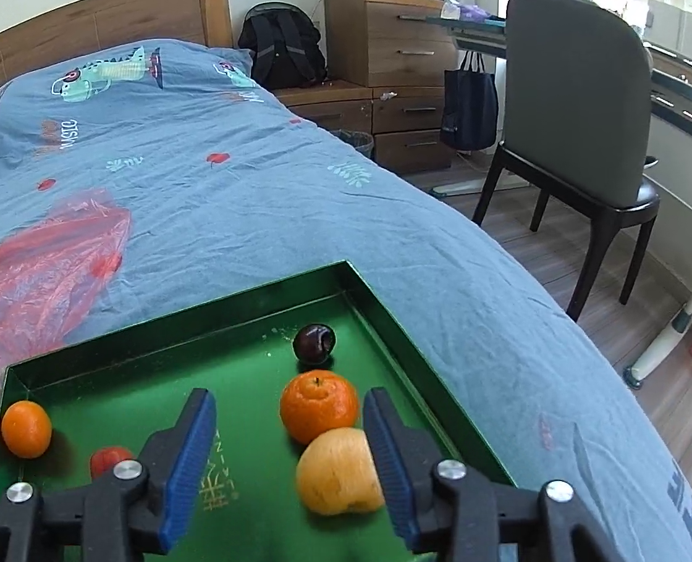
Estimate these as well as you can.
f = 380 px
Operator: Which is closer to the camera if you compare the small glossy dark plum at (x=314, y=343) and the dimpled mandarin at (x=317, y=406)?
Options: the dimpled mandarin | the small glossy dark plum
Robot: the dimpled mandarin
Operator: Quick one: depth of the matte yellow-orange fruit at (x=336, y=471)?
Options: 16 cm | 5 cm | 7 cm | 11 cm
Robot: 16 cm
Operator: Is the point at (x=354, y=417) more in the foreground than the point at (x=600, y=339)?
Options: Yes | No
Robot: Yes
